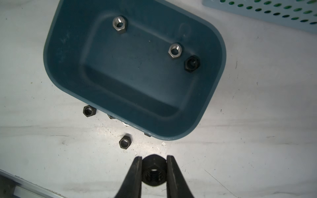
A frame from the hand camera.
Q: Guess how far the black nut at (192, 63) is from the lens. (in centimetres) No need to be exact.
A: Approx. 21 cm
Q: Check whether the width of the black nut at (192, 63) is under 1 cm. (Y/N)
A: N
